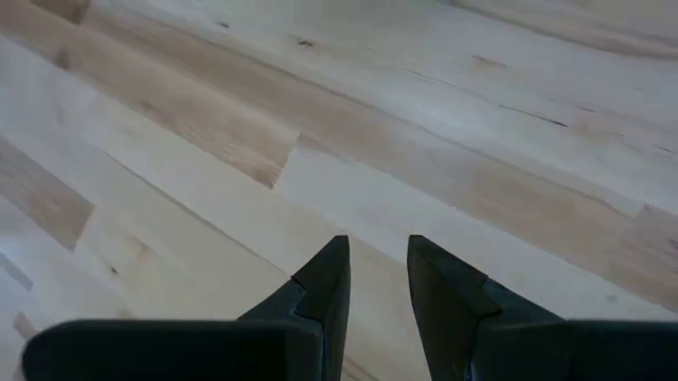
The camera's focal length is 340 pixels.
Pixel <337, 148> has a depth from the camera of 22.7 centimeters.
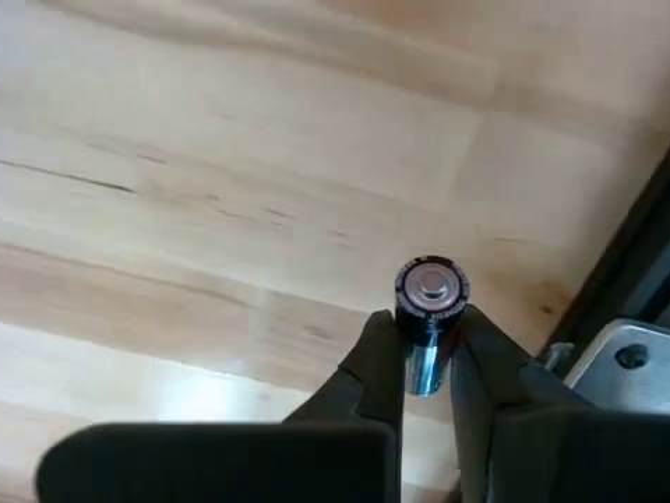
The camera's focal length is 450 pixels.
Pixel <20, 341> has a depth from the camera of 17.7 centimeters.
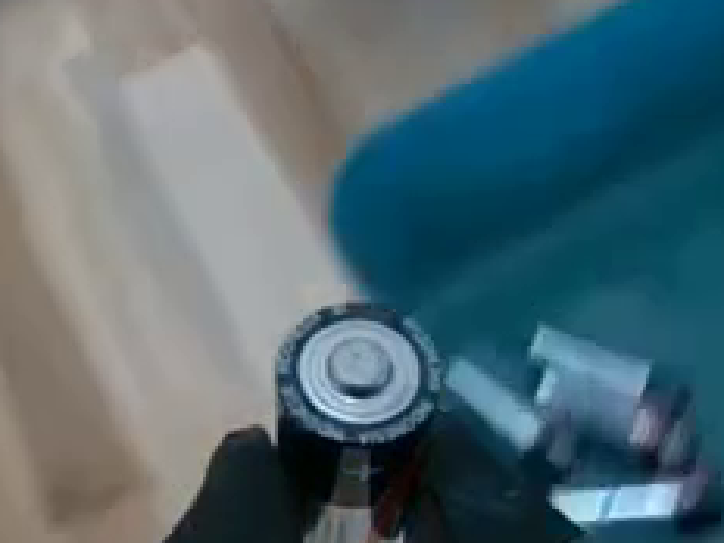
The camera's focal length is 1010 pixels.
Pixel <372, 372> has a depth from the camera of 9.2 centimeters.
